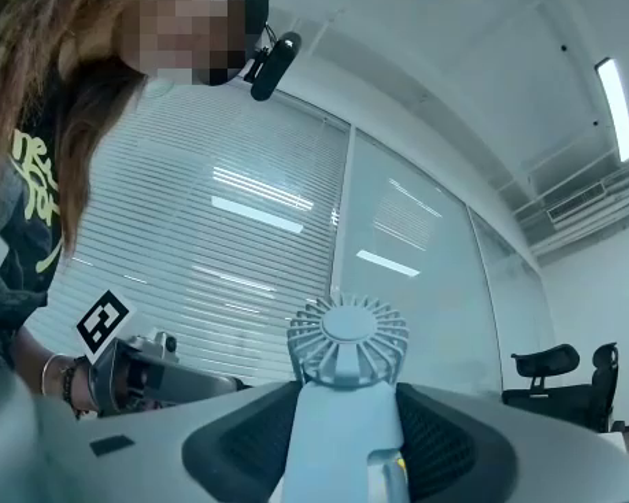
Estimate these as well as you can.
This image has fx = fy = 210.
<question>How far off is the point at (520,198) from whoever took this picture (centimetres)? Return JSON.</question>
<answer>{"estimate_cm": 213.3}</answer>
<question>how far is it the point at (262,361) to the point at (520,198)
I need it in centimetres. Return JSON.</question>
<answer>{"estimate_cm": 368.7}</answer>
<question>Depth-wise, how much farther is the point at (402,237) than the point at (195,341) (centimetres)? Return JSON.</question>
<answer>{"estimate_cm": 44.1}</answer>
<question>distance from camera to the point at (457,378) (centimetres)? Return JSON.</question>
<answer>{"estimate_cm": 61.9}</answer>
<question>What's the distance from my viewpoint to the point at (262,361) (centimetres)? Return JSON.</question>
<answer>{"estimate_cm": 47.0}</answer>
